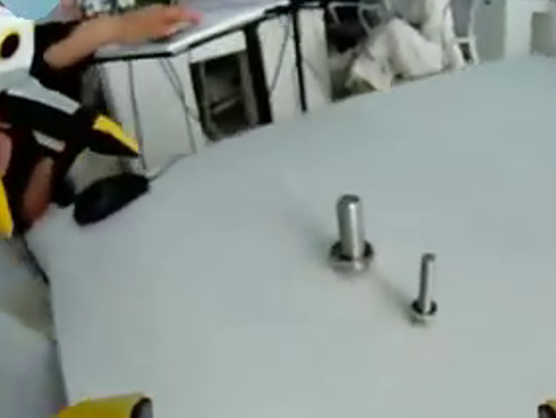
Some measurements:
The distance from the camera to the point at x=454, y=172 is 46 centimeters.
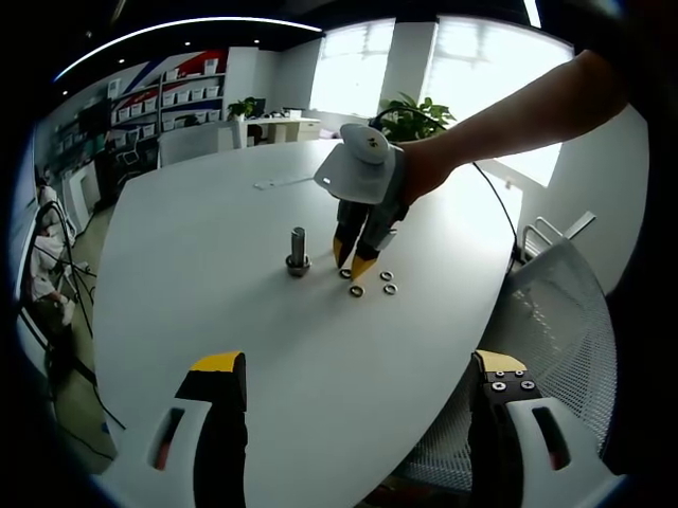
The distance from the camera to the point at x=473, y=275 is 38 centimeters.
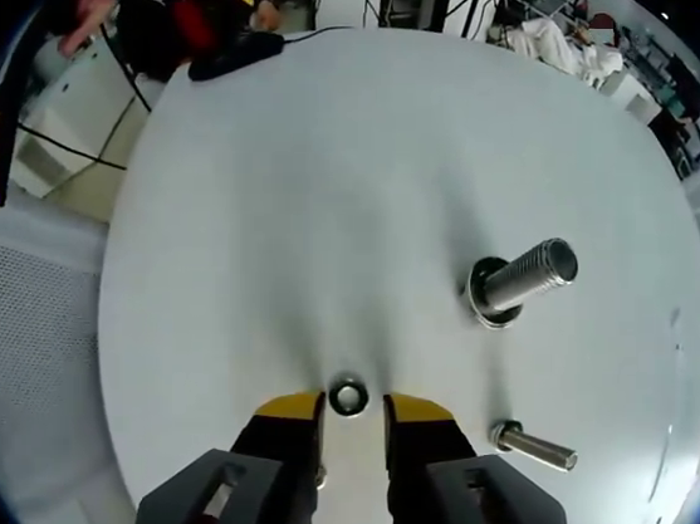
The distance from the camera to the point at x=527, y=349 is 13 centimeters.
